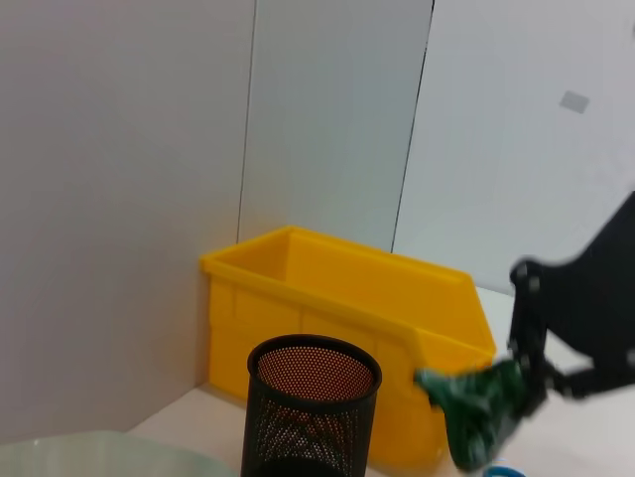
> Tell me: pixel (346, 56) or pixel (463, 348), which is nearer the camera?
pixel (463, 348)
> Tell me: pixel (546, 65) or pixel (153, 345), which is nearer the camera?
pixel (153, 345)
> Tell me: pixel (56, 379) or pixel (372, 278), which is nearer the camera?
pixel (56, 379)
